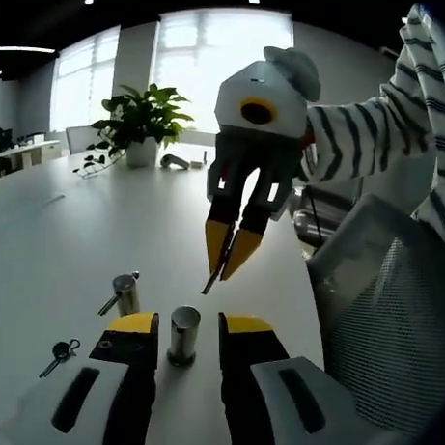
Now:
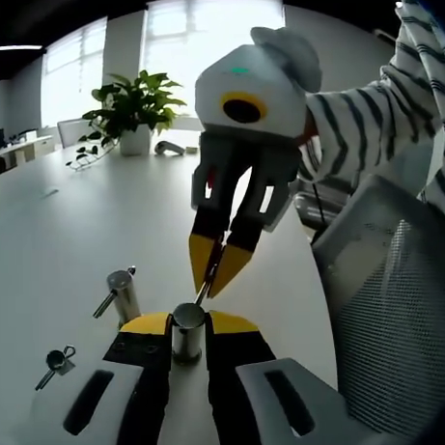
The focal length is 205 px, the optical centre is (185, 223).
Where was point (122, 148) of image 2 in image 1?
[128, 159]
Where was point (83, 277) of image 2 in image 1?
[87, 279]
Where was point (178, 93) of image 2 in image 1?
[185, 107]
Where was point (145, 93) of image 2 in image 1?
[153, 106]
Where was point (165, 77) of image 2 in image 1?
[174, 92]
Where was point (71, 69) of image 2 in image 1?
[83, 75]
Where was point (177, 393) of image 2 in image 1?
[171, 391]
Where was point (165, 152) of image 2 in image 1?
[170, 166]
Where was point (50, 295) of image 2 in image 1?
[54, 294]
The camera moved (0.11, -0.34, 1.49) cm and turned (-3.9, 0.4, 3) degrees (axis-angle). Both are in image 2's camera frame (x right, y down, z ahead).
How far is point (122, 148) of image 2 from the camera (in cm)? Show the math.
Match in image 1: (128, 159)
Lens distortion: too large to triangulate
Estimated depth ≈ 76.2 cm
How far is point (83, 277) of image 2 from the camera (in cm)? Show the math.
Match in image 1: (87, 279)
Lens distortion: too large to triangulate
Estimated depth ≈ 21.7 cm
